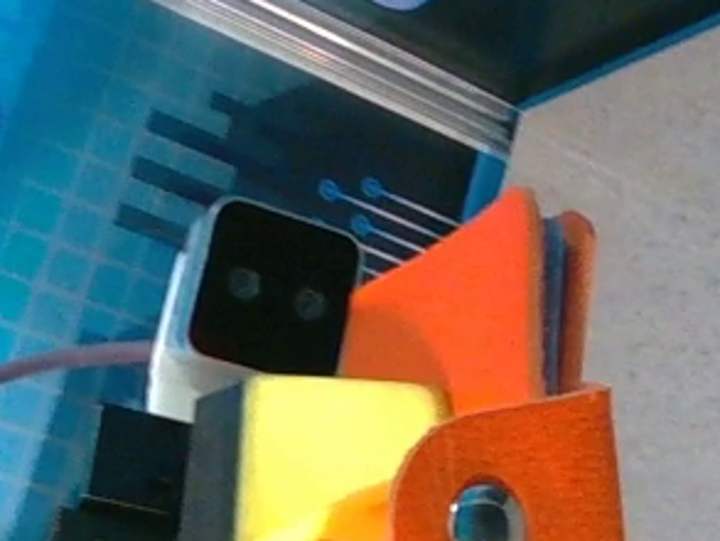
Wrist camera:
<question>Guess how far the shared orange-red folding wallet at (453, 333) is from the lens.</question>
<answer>157 mm.</answer>
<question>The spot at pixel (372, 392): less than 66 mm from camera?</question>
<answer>No.</answer>
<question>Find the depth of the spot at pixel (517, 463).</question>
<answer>122 mm.</answer>
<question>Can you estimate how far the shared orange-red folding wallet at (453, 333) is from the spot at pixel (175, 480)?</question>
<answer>83 mm.</answer>
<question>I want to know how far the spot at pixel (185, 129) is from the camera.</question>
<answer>811 mm.</answer>
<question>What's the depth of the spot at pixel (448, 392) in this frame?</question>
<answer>156 mm.</answer>
